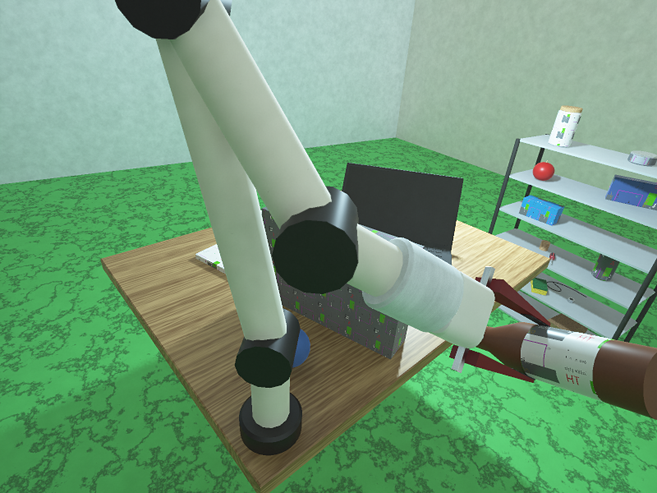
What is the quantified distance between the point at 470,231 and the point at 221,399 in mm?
838

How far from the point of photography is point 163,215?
260.2 cm

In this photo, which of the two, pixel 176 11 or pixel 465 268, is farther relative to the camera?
pixel 465 268

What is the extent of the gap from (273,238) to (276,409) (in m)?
0.317

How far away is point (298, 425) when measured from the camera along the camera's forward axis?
51.0 centimetres

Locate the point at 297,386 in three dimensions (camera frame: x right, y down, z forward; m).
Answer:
(-0.048, 0.219, 0.603)

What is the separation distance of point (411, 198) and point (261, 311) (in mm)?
708

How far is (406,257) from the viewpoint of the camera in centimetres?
32.6

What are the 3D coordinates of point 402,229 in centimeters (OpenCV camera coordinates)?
(19.4, -4.5, 102.0)

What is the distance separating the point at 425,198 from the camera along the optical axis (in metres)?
1.017

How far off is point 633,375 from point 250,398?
0.436 m

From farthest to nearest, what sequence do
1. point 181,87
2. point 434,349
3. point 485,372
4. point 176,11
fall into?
point 485,372, point 434,349, point 181,87, point 176,11

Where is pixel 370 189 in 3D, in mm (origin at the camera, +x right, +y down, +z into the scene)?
(115, -155, 1046)

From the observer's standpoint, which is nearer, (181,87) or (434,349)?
(181,87)

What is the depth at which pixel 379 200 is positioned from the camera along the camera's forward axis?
3.407ft

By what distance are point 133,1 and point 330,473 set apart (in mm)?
1247

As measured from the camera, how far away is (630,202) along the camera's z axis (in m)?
1.481

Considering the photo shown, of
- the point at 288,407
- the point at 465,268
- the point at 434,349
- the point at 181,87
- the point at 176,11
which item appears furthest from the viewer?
the point at 465,268

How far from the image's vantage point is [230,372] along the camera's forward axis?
2.032ft

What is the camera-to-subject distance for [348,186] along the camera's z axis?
105.7 centimetres

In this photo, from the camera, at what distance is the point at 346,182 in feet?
3.475

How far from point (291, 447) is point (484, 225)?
2.573 meters

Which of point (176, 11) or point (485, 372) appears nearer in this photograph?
point (176, 11)
